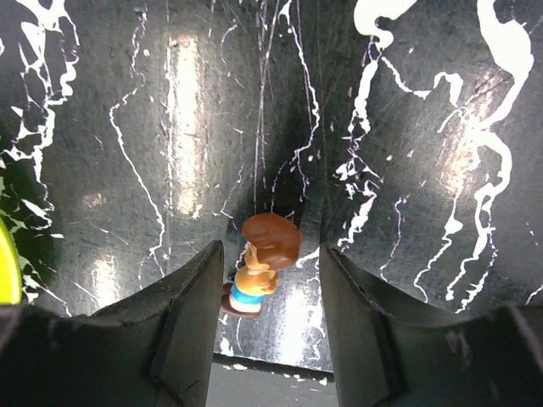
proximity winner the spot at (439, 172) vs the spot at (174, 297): the spot at (174, 297)
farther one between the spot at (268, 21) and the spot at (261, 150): the spot at (261, 150)
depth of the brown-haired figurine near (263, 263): 5.3 in
